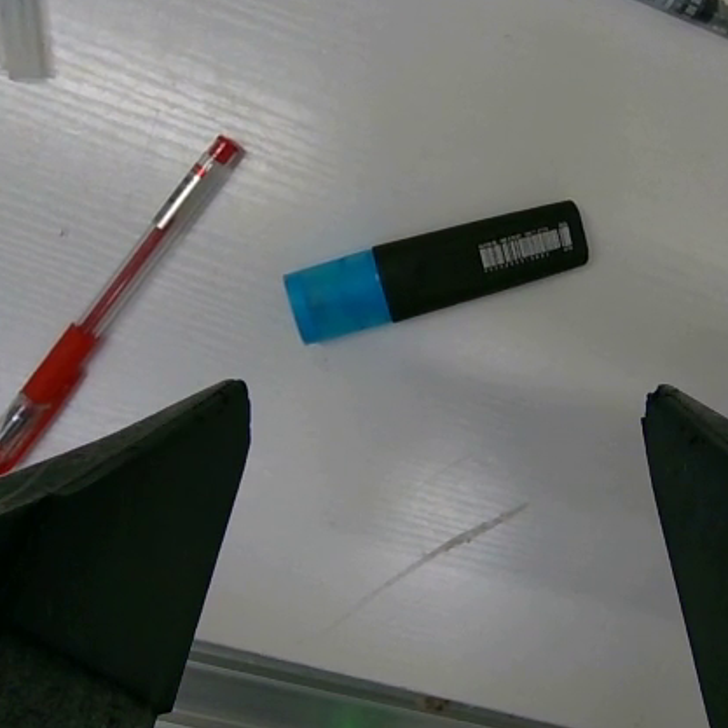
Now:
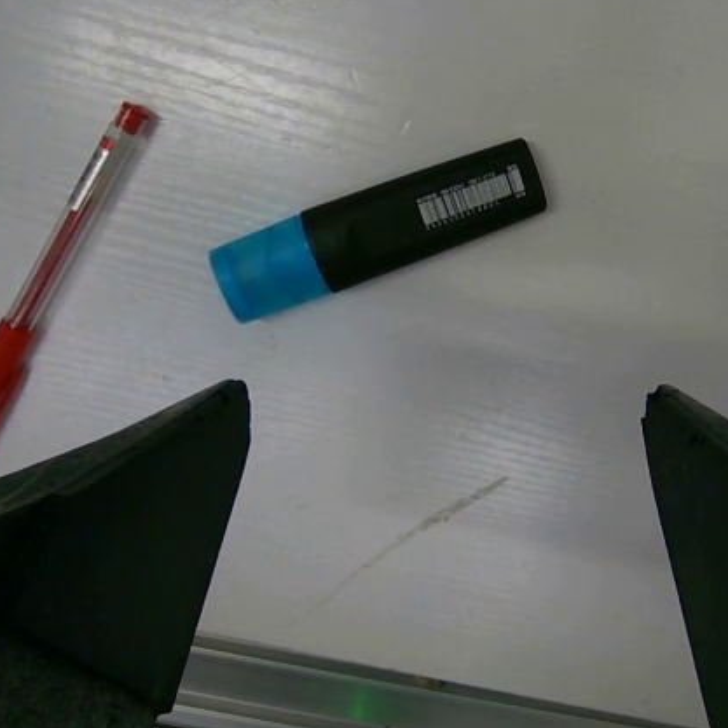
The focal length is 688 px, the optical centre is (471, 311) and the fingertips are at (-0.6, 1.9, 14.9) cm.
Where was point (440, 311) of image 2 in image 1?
[483, 346]
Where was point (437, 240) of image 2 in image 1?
[491, 282]
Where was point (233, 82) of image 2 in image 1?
[318, 128]
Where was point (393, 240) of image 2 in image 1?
[453, 278]
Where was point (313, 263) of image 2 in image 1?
[381, 292]
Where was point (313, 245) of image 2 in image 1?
[383, 276]
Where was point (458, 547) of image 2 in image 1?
[477, 568]
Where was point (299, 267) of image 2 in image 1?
[367, 296]
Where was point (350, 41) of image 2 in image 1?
[427, 105]
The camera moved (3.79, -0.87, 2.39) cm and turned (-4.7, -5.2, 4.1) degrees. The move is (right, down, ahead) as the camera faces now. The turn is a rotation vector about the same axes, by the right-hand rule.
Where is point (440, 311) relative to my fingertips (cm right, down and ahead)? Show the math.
In image 1: (483, 346)
Lens distortion: small
Corrected for the turn = (483, 346) rotated by (4.7, 5.2, -4.1) degrees = (546, 286)
Parallax in x = 546 - 440 = 106 px
Pixels from centre = 546 - 471 = 75 px
Depth = (focal length * move right - pixels from centre * move ahead) / parallax = (688 * 3.79 - 75 * 2.39) / 106 = (2607.52 - 179.25) / 106 = 2428.27 / 106 = 22.9 cm
Right of the camera = (x - centre x) * depth / focal length = (440 - 471) * 22.9 / 688 = -1.0 cm
Down from the camera = (y - centre y) * depth / focal length = (311 - 311) * 22.9 / 688 = 0.0 cm
From the fingertips = (right, down, depth) - fingertips = (-1.0, 0.0, 22.9) - (-0.6, 1.9, 14.9) = (-0.4, -1.9, 8.0) cm
Between the fingers? no
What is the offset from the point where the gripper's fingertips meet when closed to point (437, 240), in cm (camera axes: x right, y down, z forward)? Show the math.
In image 1: (491, 282)
Lens distortion: small
Corrected for the turn = (491, 282) rotated by (4.7, 5.2, -4.1) degrees = (550, 221)
Parallax in x = 550 - 437 = 113 px
Pixels from centre = 550 - 471 = 79 px
Depth = (focal length * move right - pixels from centre * move ahead) / parallax = (688 * 3.79 - 79 * 2.39) / 113 = (2607.52 - 188.81) / 113 = 2418.71 / 113 = 21.4 cm
Right of the camera = (x - centre x) * depth / focal length = (437 - 471) * 21.4 / 688 = -1.1 cm
Down from the camera = (y - centre y) * depth / focal length = (240 - 311) * 21.4 / 688 = -2.2 cm
From the fingertips = (right, down, depth) - fingertips = (-1.1, -2.2, 21.4) - (-0.6, 1.9, 14.9) = (-0.5, -4.1, 6.5) cm
Between the fingers? no
